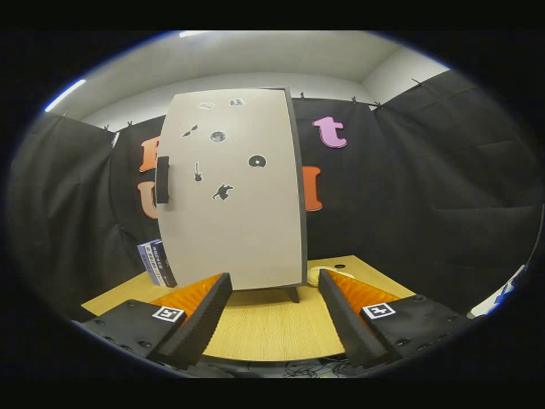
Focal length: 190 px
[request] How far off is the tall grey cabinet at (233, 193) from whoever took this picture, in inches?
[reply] Approx. 18.0in.
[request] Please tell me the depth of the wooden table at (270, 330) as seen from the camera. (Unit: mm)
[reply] Approx. 424mm.
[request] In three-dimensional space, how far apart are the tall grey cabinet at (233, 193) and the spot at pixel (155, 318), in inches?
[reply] Approx. 16.1in.
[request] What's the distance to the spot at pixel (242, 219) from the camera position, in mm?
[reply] Approx. 463mm.
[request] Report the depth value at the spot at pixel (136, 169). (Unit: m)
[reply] Approx. 1.054m.
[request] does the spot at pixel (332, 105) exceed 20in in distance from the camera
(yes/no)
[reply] Yes.
